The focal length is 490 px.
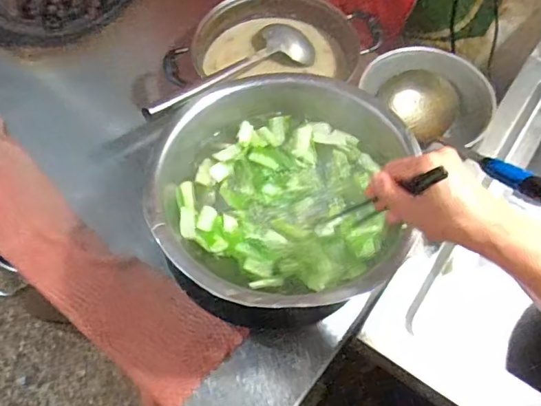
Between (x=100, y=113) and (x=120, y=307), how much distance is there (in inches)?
13.58

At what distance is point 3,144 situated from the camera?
0.78 m

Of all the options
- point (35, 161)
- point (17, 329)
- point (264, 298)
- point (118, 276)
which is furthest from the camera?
point (17, 329)

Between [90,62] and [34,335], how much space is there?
874mm

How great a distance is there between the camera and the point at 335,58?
0.83m

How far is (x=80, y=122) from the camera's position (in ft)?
2.66

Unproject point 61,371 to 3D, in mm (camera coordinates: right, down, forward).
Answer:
(-577, 466, 1353)

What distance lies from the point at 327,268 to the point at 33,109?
1.882 ft

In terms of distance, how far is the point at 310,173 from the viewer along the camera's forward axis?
25.58 inches

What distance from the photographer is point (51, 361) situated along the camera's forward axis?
1.36 metres

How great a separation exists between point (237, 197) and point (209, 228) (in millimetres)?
56

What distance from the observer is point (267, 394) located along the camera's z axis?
606mm

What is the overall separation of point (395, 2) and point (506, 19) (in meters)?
0.20

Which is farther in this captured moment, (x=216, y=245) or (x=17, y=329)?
(x=17, y=329)

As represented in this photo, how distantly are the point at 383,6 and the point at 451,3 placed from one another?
0.15 meters

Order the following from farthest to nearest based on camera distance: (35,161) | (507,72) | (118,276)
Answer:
(507,72) > (35,161) > (118,276)

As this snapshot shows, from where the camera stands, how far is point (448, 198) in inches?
15.90

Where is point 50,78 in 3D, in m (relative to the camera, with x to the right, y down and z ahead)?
(-0.383, -0.216, 0.853)

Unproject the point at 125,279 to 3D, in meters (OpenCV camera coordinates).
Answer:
(-0.199, 0.105, 0.673)

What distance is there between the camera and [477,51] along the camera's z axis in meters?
0.93

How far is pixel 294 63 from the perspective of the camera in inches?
32.06

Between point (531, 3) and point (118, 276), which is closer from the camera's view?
point (118, 276)

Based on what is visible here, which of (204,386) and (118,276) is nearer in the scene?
(204,386)
